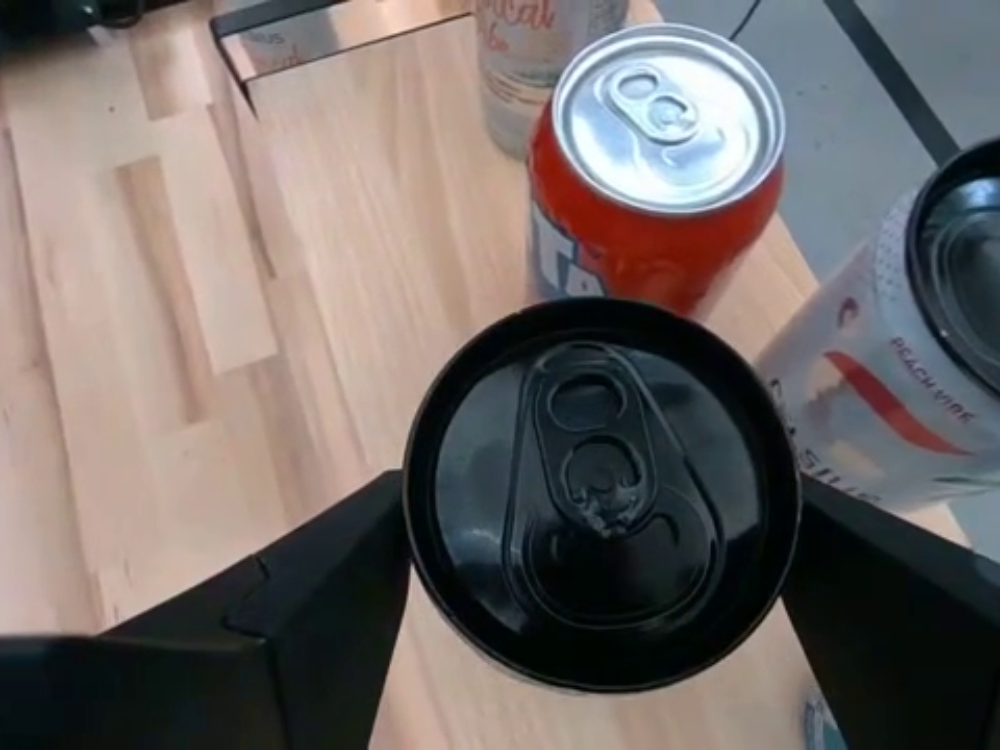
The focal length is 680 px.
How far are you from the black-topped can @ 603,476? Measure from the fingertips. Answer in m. 0.016 m
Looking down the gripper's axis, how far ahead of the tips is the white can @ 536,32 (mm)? 158 mm
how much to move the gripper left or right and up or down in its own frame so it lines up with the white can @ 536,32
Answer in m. left by 0.010 m, then up by 0.085 m
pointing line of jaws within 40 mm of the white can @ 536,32 no
